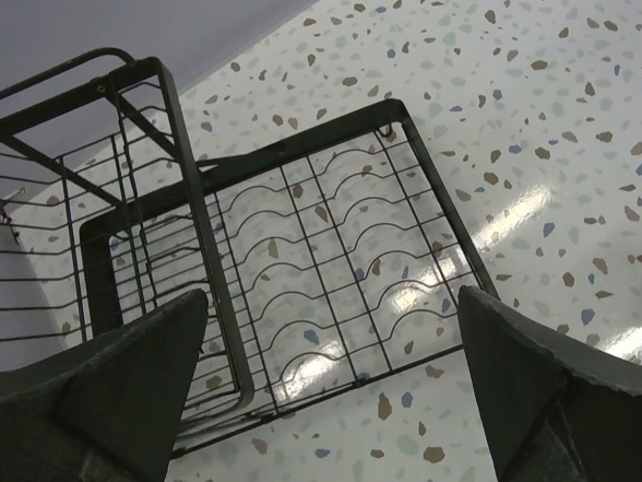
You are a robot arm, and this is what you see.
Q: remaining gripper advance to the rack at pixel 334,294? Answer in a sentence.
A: Looking down the gripper's axis, the fingertips are behind the rack at pixel 334,294 by 0.181 m.
